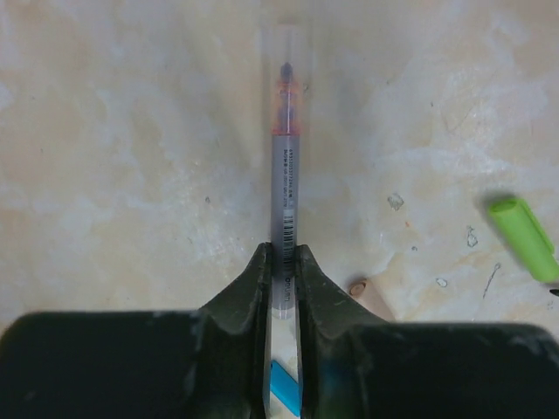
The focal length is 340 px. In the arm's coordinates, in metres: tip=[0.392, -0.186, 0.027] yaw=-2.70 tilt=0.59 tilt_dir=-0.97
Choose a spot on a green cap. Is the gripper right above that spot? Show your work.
Green cap: at (513, 217)
Where the gripper would land: (286, 253)
Error right in the image ~ 0.092 m
Error up in the image ~ 0.019 m
Image right, in the arm's axes = (cos(yaw), sin(yaw)) = (cos(-2.70), sin(-2.70)) = (-0.904, -0.427)
Image up, in the arm's axes = (-sin(yaw), cos(yaw)) = (0.427, -0.904)
Move = error right * image right + error up * image up = 0.092 * (-0.904, -0.427) + 0.019 * (0.427, -0.904) = (-0.075, -0.056) m
Target = tip + move = (0.392, -0.186) + (-0.075, -0.056) = (0.317, -0.242) m
Length of the move = sqrt((-0.075)**2 + (-0.056)**2) = 0.094 m
Lined up (within 0.02 m)? 0.094 >= 0.02, so no
